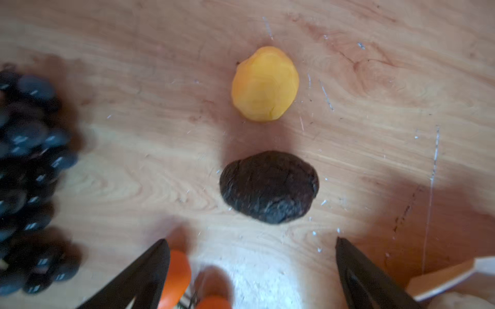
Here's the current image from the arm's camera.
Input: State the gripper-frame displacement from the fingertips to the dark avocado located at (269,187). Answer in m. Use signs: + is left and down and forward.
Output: -0.014, -0.009, 0.038
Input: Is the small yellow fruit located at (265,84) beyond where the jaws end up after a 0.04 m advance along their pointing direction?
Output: yes
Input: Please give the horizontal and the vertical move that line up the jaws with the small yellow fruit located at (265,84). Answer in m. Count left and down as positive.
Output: -0.012, -0.070
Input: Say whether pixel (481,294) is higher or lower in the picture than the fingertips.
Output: lower
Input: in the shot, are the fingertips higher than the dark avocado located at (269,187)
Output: no
